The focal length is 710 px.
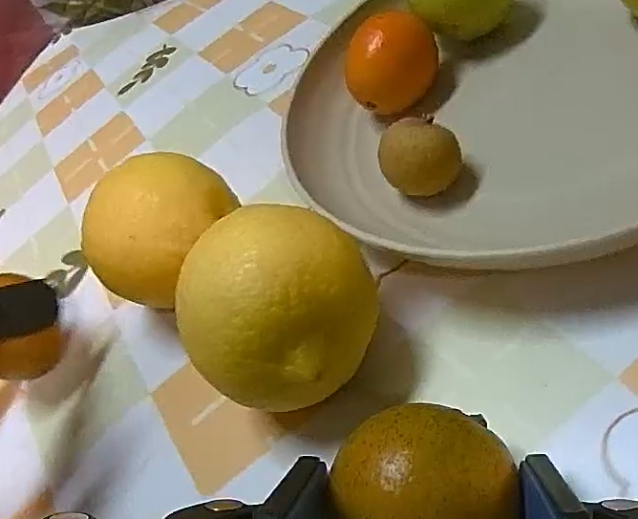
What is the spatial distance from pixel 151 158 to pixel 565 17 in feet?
0.557

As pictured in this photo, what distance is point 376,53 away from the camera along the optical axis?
0.258 m

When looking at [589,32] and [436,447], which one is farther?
[589,32]

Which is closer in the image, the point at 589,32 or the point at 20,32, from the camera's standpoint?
the point at 589,32

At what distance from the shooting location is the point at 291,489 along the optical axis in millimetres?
121

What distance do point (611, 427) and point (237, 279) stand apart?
102 millimetres

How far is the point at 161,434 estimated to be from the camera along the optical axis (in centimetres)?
23.4

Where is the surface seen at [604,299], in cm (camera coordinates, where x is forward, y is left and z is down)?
(18.5, -7.8, 1.1)

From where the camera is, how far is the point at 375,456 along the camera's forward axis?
0.128 meters

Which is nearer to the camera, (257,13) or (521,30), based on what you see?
(521,30)

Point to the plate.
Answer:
(551, 223)

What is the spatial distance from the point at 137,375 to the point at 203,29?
264 mm

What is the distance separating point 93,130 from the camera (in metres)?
0.421

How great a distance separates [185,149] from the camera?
34.6 centimetres

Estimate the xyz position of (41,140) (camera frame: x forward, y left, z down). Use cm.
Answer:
(45.6, 19.0, -8.2)

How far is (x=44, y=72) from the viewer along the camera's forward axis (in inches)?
22.12

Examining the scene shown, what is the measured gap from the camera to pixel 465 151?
24.4 centimetres

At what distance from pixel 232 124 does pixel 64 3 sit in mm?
744
